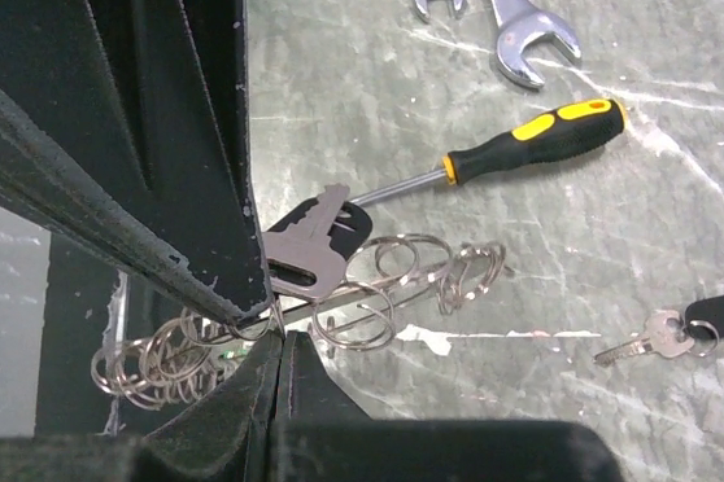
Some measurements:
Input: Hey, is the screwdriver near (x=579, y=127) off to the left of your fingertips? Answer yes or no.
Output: no
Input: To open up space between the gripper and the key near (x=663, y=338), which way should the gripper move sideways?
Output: left
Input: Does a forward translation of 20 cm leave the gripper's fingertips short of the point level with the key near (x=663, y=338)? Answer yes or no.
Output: no
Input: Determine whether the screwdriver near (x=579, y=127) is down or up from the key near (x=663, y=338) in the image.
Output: up
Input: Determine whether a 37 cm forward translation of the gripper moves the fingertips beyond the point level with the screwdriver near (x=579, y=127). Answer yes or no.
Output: yes
